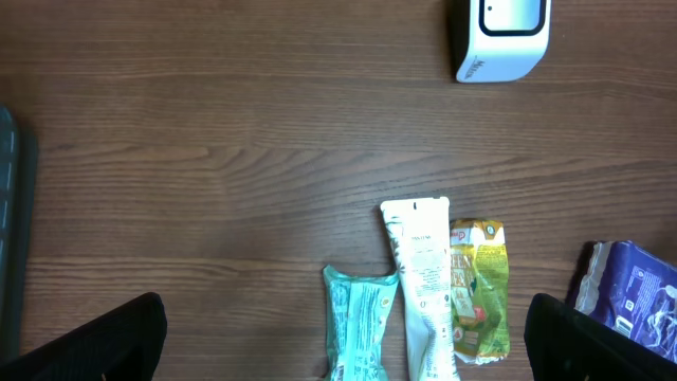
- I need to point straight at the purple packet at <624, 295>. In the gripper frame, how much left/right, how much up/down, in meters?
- The alignment correction needed for the purple packet at <624, 295> in the tool frame is 0.279 m right and 0.166 m down.
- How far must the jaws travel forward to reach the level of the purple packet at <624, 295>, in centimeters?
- Along the gripper's pointing direction, the purple packet at <624, 295> lies ahead of the fingertips by 18.4 cm.
